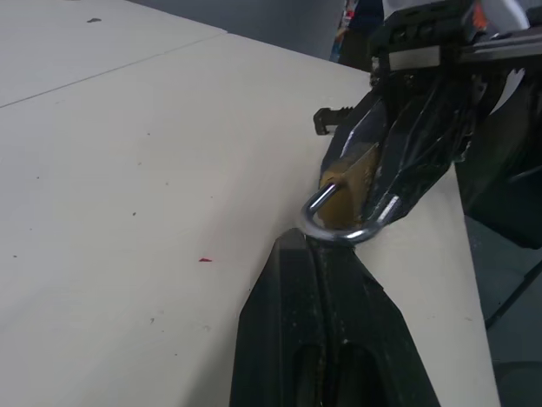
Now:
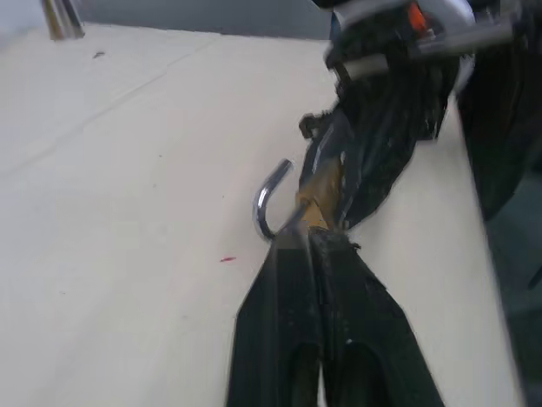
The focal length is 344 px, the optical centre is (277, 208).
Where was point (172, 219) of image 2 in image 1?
[151, 205]
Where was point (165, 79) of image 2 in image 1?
[163, 60]
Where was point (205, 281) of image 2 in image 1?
[179, 280]
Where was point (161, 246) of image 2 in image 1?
[134, 233]
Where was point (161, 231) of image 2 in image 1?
[136, 216]
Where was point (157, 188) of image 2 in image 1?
[139, 168]
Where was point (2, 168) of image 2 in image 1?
out of view
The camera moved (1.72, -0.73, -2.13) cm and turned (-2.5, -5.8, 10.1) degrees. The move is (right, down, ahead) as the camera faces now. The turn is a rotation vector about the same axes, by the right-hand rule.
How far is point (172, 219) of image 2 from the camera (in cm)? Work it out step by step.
Same point in image 1: (151, 205)
Lens distortion: small
Without the rotation = (151, 205) rotated by (2.5, 5.8, -10.1) degrees = (189, 209)
Shift in x = 189 − 172 = 17 px
Pixels from centre = 189 − 277 = -88 px
Depth = (focal length × move right − pixels from centre × move ahead) ÷ shift = (344 × 1.72 − (-88) × (-2.13)) ÷ 17 = (591.68 − 187.44) ÷ 17 = 404.24 ÷ 17 = 23.8 cm
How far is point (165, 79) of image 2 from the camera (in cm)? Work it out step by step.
Same point in image 1: (163, 60)
Lens distortion: small
Without the rotation = (163, 60) rotated by (2.5, 5.8, -10.1) degrees = (174, 66)
Shift in y = 66 − 79 = -13 px
Pixels from centre = 66 − 208 = -142 px
Depth = (focal length × move down − pixels from centre × move ahead) ÷ shift = (344 × (-0.73) − (-142) × (-2.13)) ÷ (-13) = (-251.12 − 302.46) ÷ (-13) = -553.58 ÷ (-13) = 42.6 cm
